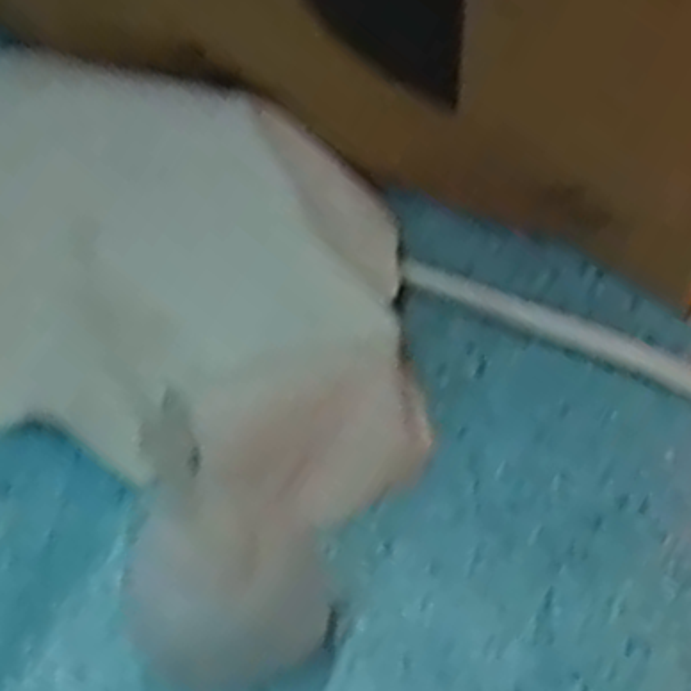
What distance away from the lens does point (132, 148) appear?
0.920 ft

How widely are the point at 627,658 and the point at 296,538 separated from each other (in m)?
0.067

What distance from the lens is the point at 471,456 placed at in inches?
10.81

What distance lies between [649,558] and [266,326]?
8.7cm

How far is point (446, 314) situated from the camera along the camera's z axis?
28.7cm

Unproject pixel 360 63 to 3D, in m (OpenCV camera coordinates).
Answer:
(0.003, -0.053, 0.261)

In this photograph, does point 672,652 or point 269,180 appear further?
point 269,180

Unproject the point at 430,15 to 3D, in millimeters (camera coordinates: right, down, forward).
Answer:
(15, -57, 239)

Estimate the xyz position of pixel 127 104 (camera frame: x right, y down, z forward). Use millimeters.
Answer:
(-44, -49, 288)

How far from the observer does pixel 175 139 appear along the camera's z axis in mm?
280

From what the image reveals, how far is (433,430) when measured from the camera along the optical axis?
27.7 cm

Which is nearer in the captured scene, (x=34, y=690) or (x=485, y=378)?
(x=34, y=690)

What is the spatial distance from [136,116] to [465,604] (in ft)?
0.388

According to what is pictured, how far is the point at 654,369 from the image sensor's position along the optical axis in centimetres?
27.6

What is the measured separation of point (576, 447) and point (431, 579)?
0.040 metres

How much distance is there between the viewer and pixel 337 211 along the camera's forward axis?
28.5 centimetres

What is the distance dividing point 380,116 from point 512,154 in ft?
0.090

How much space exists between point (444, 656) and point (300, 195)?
0.096m

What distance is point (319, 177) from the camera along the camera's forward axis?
0.948ft

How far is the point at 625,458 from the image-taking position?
272 mm
